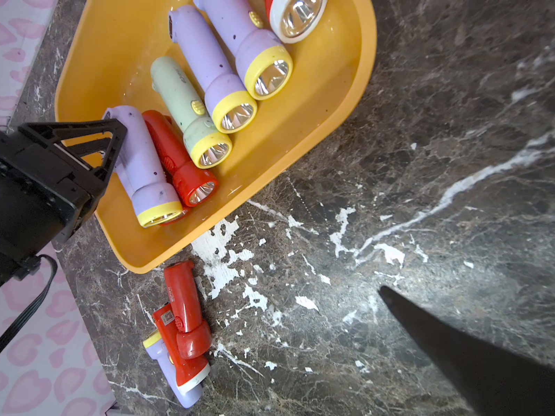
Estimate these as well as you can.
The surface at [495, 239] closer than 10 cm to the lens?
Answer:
Nope.
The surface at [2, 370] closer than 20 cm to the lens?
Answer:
Nope.
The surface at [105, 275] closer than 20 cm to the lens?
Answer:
Nope.
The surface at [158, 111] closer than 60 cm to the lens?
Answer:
Yep.
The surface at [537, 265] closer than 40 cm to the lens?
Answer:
Yep.
